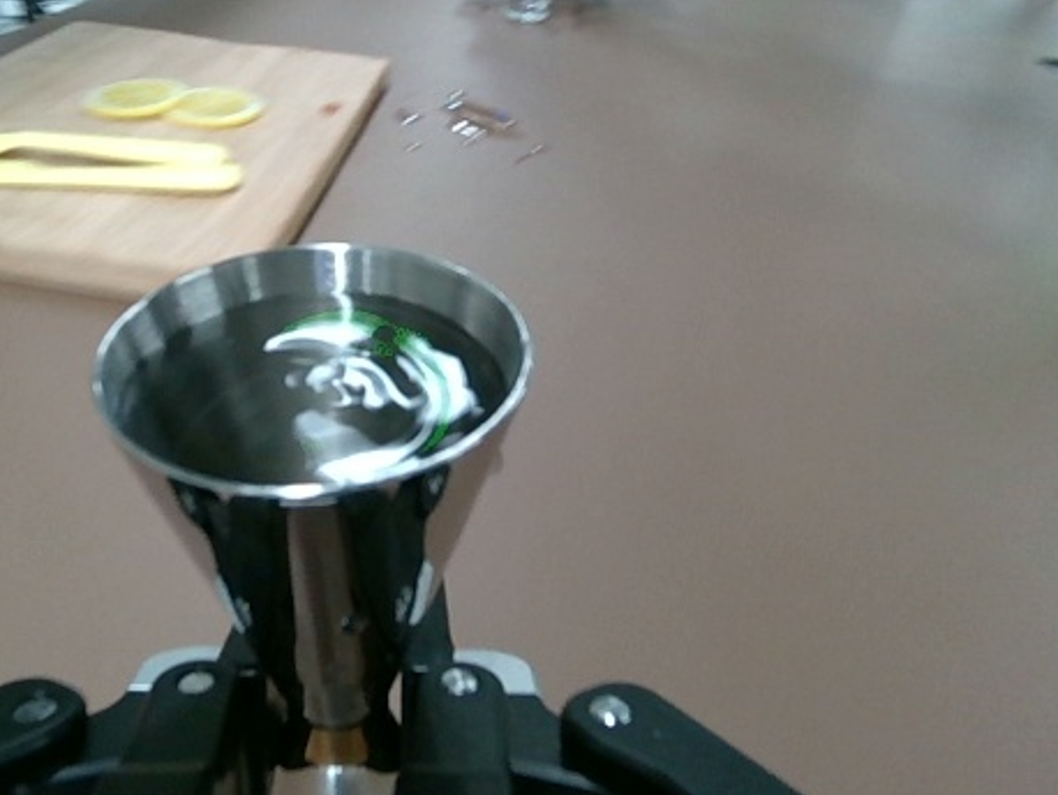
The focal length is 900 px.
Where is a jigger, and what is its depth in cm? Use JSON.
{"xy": [308, 403], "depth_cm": 11.6}
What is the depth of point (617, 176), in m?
0.548
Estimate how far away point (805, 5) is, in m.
1.096
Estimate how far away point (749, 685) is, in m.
0.239
